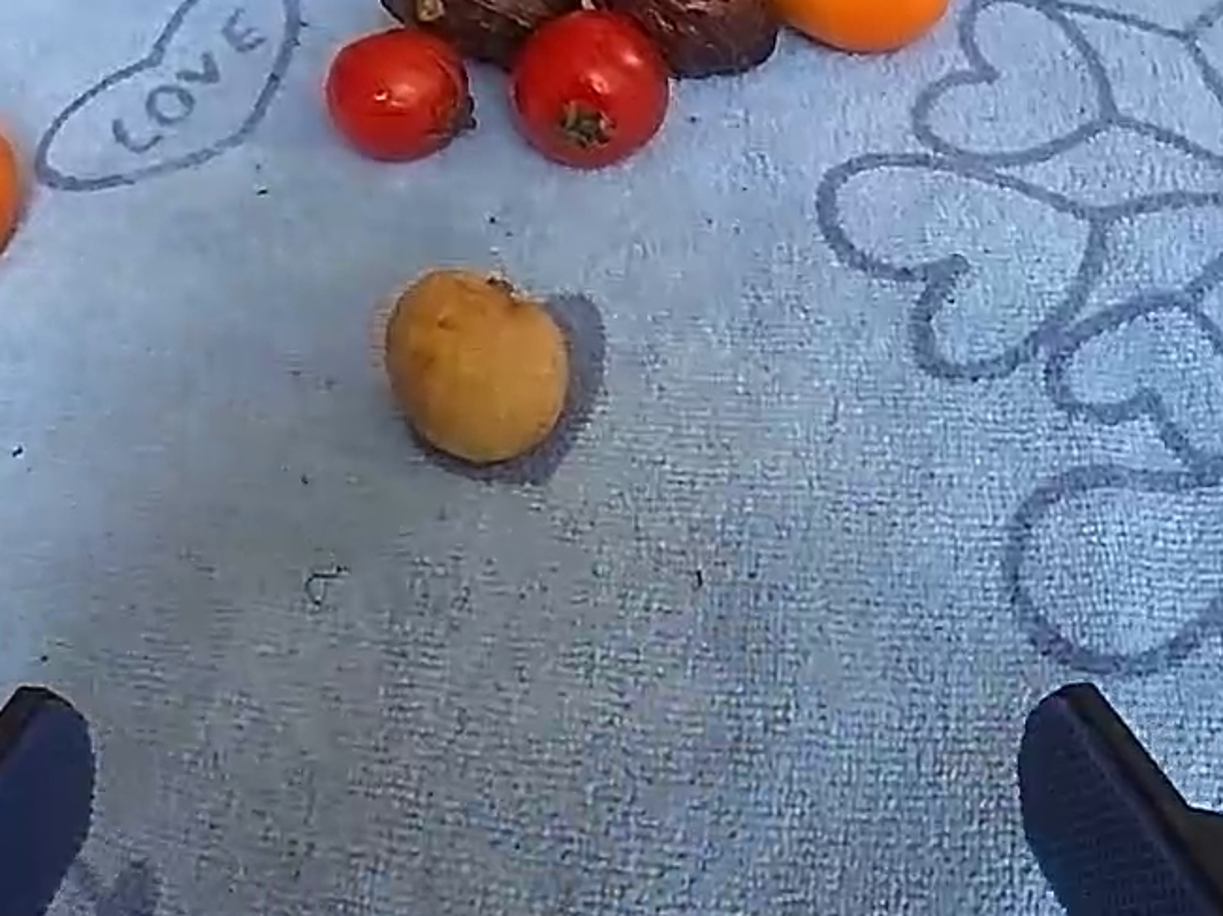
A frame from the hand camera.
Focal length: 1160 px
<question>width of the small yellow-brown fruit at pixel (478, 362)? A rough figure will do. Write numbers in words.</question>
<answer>Three centimetres</answer>
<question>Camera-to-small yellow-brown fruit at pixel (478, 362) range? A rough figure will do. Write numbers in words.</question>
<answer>Sixteen centimetres</answer>
